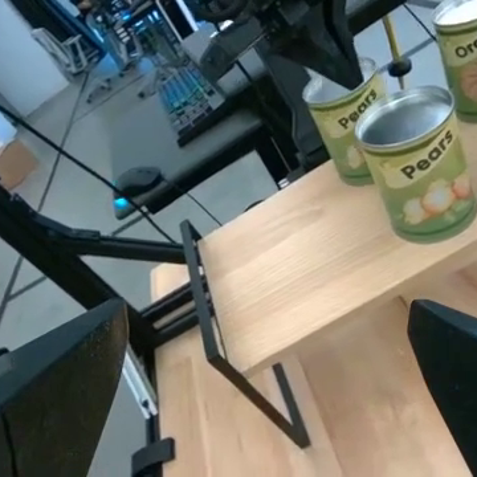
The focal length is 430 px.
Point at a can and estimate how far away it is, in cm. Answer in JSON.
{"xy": [406, 130], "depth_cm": 28.8}
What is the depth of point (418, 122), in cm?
28.8
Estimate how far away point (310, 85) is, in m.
0.404
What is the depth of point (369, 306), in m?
0.333
